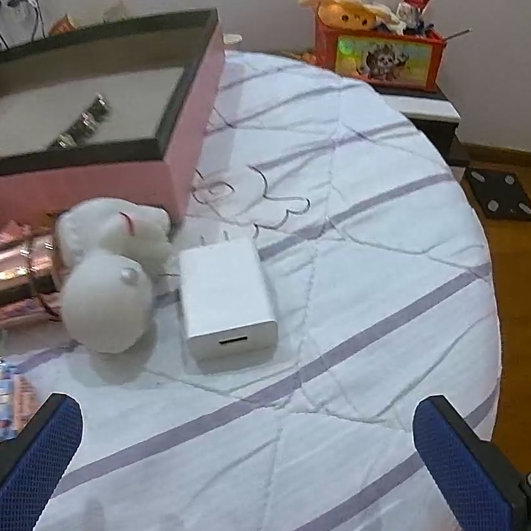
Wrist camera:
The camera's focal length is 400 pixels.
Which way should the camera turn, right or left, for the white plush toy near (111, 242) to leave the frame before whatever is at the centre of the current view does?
right

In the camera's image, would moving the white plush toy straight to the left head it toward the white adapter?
no

